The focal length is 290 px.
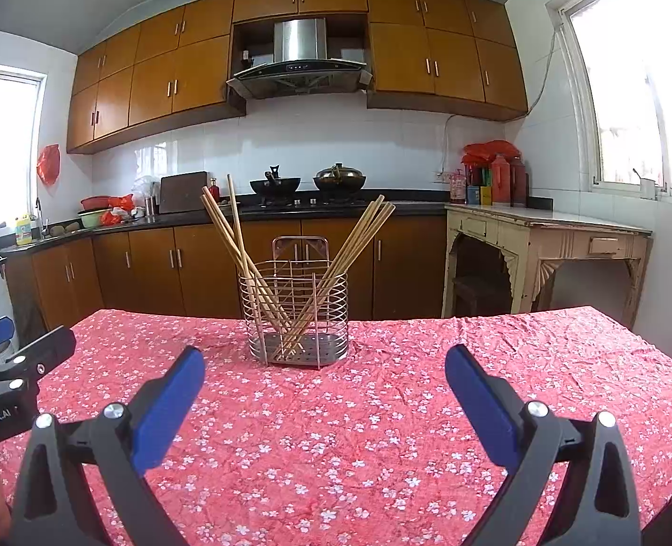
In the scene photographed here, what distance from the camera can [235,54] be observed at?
4.858 ft

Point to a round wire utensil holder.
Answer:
(296, 320)

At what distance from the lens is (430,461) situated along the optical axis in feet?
0.737

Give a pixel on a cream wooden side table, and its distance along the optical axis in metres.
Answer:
(545,238), 0.702 metres

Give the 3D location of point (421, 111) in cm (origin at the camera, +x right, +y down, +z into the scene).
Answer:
(63.8, -118.8, 184.9)

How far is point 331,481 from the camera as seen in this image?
0.689 feet

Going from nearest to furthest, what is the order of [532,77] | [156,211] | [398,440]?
[398,440] → [532,77] → [156,211]

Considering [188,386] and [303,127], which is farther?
[303,127]

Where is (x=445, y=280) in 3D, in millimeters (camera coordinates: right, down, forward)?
(600, 41, 1518)

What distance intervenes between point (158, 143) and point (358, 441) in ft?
8.255

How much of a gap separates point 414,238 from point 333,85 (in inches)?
45.68

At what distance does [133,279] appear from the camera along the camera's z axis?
5.208 ft

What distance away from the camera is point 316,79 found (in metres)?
1.551

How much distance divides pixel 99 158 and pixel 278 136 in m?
1.802

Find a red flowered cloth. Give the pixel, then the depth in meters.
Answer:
(374, 432), 0.271 meters

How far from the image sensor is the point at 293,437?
0.264 metres

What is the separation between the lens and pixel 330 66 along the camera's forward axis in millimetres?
1378

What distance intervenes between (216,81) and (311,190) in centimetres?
102.3

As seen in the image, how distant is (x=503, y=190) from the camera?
161.4 centimetres

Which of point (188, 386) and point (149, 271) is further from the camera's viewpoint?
point (149, 271)
